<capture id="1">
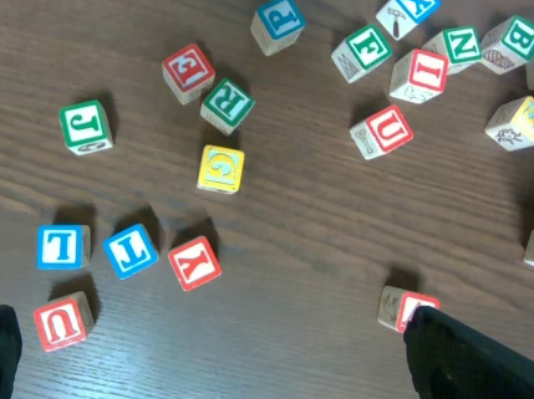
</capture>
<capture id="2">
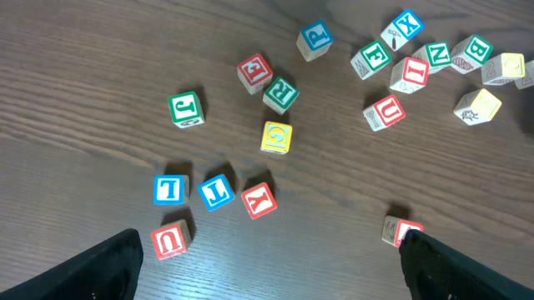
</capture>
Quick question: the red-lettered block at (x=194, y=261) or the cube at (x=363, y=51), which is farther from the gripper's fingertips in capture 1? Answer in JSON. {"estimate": "cube"}
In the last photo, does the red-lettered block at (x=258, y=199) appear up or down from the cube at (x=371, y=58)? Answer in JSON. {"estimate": "down"}
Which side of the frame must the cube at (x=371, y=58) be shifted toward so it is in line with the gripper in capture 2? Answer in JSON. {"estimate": "left"}
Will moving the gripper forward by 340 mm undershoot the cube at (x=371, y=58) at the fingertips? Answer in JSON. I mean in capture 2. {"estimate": false}
